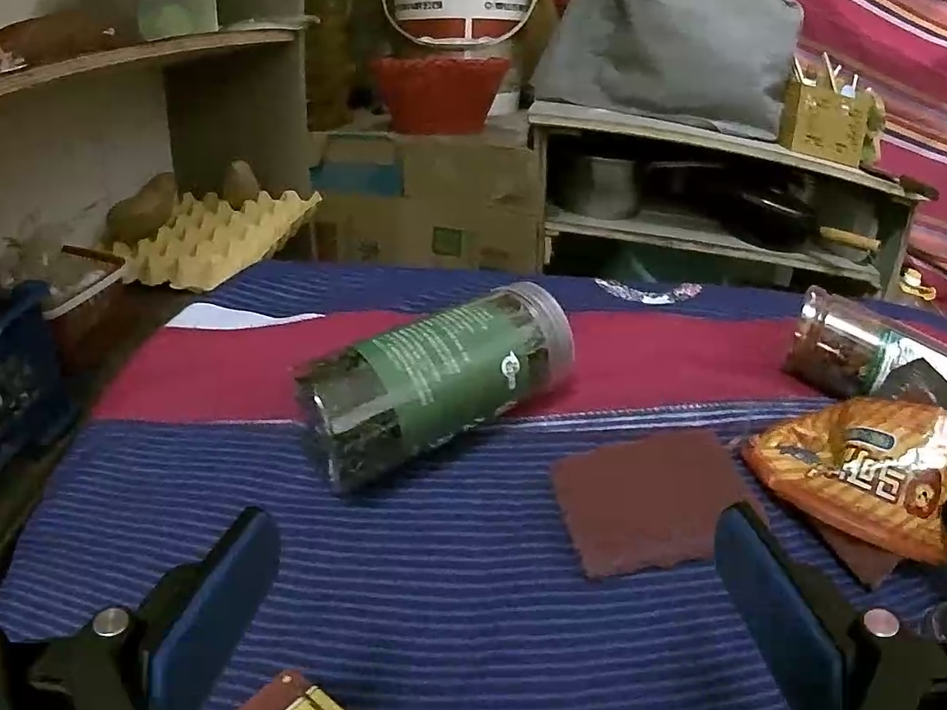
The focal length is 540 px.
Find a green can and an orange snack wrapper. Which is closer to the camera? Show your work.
Green can: at (396, 395), depth ~ 20.9 cm
Orange snack wrapper: at (871, 469), depth ~ 18.2 cm
Depths: 18.2 < 20.9
Closer: orange snack wrapper
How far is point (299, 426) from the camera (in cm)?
25.1
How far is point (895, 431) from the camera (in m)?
0.184
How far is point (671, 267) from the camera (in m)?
1.032
